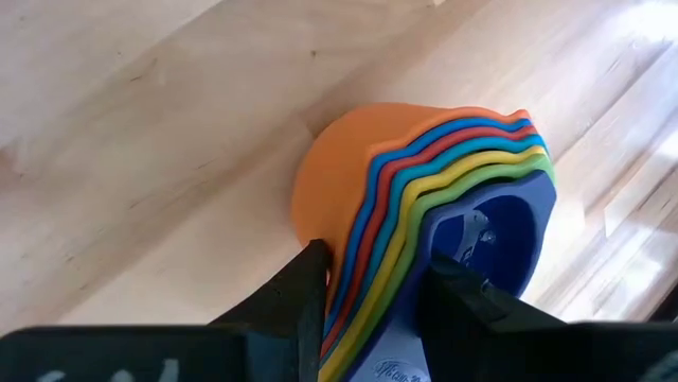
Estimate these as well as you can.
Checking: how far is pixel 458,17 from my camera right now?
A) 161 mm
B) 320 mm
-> A
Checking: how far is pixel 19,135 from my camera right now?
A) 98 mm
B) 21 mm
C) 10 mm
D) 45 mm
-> A
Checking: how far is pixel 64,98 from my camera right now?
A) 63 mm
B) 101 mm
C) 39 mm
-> B
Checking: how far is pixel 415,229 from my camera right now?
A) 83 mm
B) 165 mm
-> A
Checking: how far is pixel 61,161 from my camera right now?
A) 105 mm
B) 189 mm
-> A
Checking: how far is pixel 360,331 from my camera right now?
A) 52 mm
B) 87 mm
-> B
